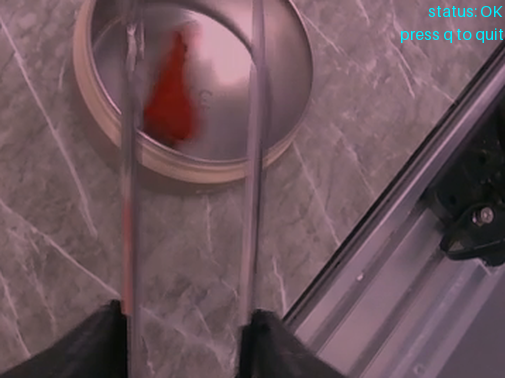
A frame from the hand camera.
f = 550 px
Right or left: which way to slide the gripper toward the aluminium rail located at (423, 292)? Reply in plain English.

The aluminium rail located at (423, 292) is positioned to the gripper's right.

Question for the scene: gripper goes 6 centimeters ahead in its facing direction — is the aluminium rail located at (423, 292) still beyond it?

yes

